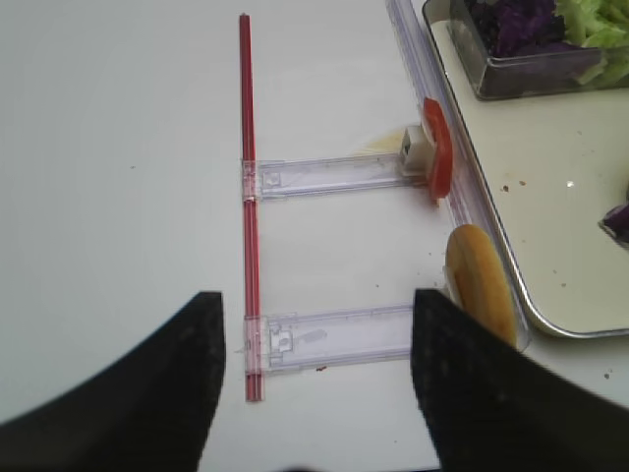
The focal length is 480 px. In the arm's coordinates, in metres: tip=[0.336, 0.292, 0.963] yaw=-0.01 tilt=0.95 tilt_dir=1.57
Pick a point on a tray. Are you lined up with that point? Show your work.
Tray: pixel (550, 285)
Going straight down, the gripper lands at: (320, 442)
Error right in the image ≈ 0.156 m
Error up in the image ≈ 0.094 m
Image right, in the arm's axes = (cos(yaw), sin(yaw)) = (cos(-0.01), sin(-0.01)) = (1.000, -0.010)
Image up, in the arm's axes = (-sin(yaw), cos(yaw)) = (0.010, 1.000)
Move = error right * image right + error up * image up = 0.156 * (1.000, -0.010) + 0.094 * (0.010, 1.000) = (0.157, 0.092) m
Target = tip + move = (0.336, 0.292) + (0.157, 0.092) = (0.493, 0.384) m
Length of the move = sqrt(0.157^2 + 0.092^2) = 0.182 m
Lined up (within 0.02 m)? 0.182 >= 0.02, so no
